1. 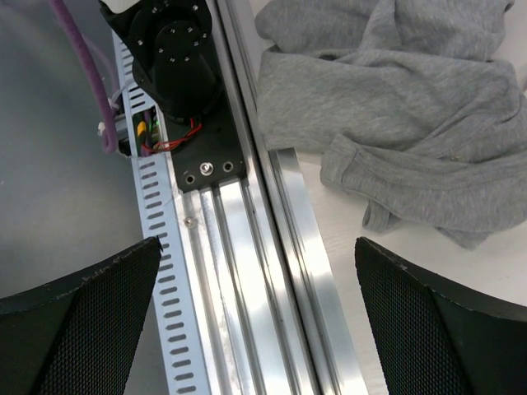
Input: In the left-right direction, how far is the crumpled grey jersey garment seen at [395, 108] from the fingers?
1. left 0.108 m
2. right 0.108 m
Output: 2
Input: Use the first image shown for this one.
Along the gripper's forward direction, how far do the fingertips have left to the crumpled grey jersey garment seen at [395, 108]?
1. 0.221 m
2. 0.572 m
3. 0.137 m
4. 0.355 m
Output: 3
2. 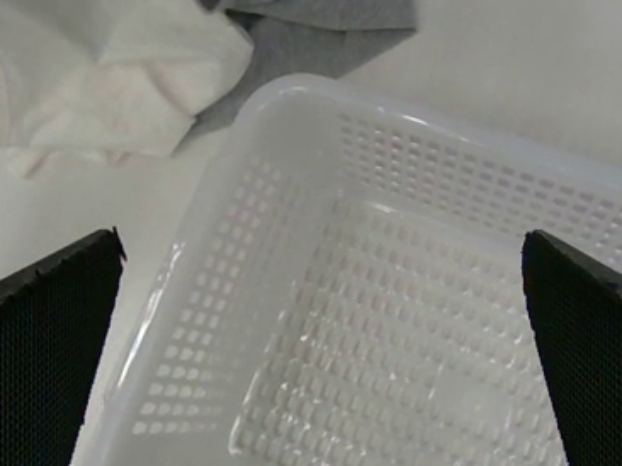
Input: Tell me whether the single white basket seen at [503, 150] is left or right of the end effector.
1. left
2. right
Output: 2
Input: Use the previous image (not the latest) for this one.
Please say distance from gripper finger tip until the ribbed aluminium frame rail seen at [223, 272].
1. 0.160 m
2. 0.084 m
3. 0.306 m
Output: 1
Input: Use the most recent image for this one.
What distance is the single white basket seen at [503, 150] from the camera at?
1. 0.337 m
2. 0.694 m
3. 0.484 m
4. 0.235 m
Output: 1
